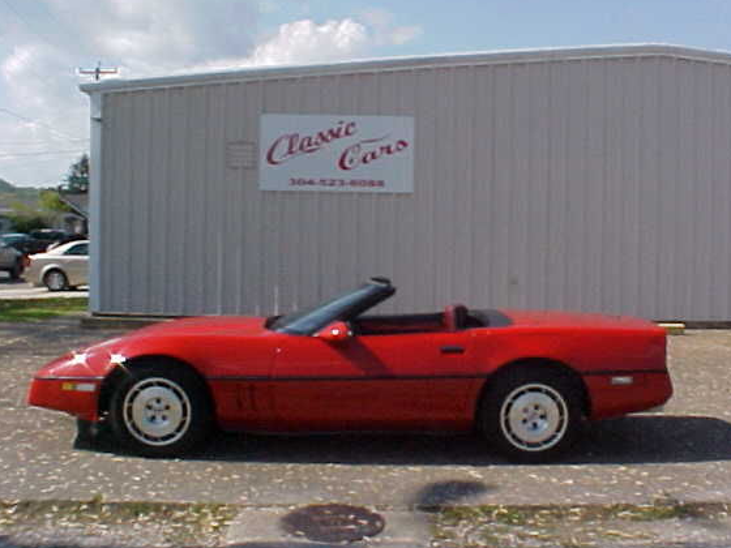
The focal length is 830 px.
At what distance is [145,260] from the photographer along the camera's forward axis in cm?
1196

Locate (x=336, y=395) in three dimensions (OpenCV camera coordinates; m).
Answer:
(-0.19, 0.78, 5.32)

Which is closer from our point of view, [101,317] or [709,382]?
[709,382]

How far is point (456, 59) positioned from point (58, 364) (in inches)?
310

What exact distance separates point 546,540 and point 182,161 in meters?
8.95

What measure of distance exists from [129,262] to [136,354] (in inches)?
271

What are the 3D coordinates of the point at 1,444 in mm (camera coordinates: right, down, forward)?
(-2523, 1182, 5824)

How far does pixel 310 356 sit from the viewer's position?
5369mm

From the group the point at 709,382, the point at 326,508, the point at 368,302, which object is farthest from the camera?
the point at 709,382

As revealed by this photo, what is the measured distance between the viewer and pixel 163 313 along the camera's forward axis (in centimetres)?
1199

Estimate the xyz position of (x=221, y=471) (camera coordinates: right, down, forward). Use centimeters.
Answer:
(-90, 123, 523)

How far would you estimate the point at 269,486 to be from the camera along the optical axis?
4.99m

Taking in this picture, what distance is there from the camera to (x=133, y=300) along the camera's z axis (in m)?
12.0

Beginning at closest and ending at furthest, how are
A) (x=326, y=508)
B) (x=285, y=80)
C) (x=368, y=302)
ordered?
(x=326, y=508) → (x=368, y=302) → (x=285, y=80)

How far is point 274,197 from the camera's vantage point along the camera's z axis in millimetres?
11865

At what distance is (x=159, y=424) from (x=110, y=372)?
47 centimetres

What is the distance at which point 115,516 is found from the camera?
4.48 meters

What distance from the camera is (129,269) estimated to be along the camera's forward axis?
12.0 m

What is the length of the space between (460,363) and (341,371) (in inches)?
30.1

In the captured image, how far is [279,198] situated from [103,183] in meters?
2.53

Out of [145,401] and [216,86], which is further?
[216,86]

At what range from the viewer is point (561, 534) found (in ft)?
14.1
